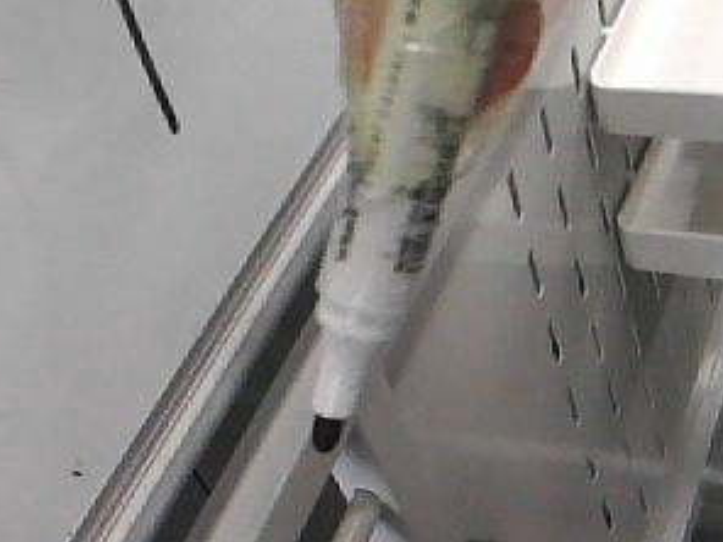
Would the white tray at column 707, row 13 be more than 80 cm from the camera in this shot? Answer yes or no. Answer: no
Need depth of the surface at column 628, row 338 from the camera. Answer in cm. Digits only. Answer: 62.5
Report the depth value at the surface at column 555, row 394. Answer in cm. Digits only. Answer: 53.4
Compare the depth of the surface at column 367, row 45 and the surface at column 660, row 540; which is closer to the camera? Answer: surface at column 367, row 45
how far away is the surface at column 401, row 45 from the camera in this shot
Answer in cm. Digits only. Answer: 16.3
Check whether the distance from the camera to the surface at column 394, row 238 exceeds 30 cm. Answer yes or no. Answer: no
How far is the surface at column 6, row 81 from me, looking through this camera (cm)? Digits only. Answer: 29.6
